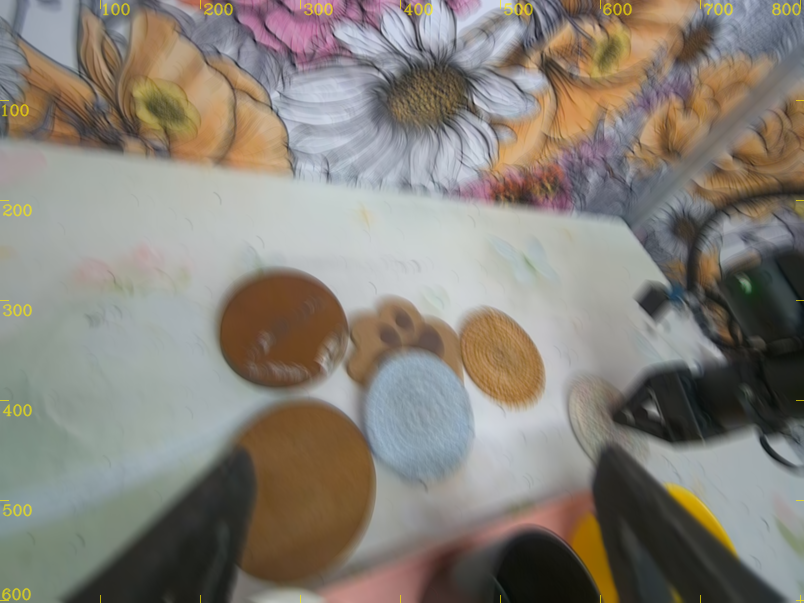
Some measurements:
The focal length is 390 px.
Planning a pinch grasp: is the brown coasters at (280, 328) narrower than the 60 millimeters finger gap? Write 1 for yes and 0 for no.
0
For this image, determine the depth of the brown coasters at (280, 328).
350 millimeters.
